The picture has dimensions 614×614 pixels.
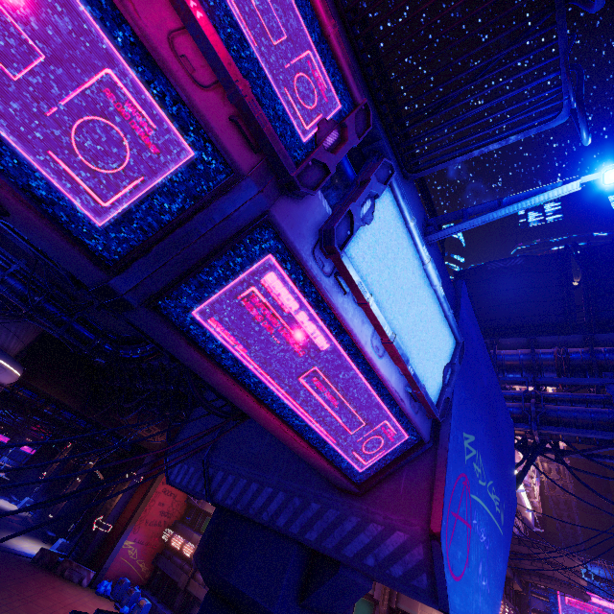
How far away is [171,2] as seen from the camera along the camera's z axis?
2004mm

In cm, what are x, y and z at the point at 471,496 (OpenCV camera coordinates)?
(310, 357, 579)

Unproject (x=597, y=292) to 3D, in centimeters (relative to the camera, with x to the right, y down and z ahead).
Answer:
(1160, -59, 1227)

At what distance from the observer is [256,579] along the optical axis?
20.0 feet

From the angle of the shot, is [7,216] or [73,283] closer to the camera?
[7,216]

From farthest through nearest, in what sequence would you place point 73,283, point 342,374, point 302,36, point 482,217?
1. point 73,283
2. point 482,217
3. point 342,374
4. point 302,36

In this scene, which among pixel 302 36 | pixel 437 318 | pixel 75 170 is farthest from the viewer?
pixel 437 318

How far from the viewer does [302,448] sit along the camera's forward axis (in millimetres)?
4402

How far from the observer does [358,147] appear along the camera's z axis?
5.01 m

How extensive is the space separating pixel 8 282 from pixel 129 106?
12.6m

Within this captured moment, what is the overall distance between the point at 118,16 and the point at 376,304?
325 cm

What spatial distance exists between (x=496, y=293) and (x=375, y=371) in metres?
12.7

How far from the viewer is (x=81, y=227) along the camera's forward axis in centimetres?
248

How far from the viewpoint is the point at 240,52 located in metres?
2.32

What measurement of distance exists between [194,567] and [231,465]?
2381 cm

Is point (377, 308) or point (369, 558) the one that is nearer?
point (377, 308)

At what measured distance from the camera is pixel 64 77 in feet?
6.84

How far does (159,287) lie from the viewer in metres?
2.78

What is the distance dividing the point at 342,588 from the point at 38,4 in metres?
9.24

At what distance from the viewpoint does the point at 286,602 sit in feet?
19.0

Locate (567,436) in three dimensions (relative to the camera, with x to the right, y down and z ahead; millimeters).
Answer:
(10009, 4958, 11797)

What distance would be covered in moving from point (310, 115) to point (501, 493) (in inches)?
386

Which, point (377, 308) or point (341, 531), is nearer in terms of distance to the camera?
point (377, 308)
